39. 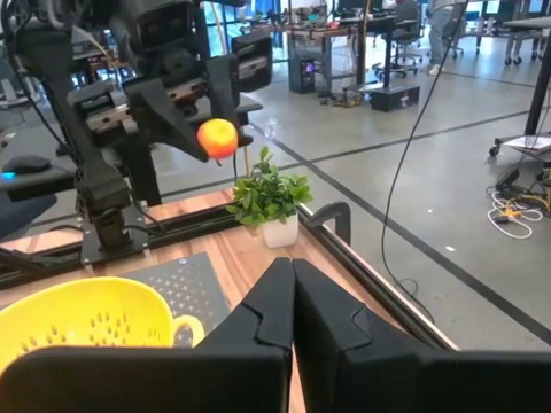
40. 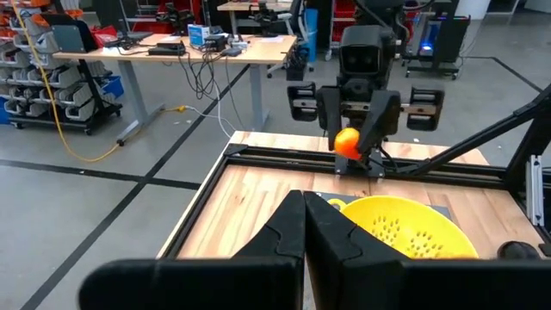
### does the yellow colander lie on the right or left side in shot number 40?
Right

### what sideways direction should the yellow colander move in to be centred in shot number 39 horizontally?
Right

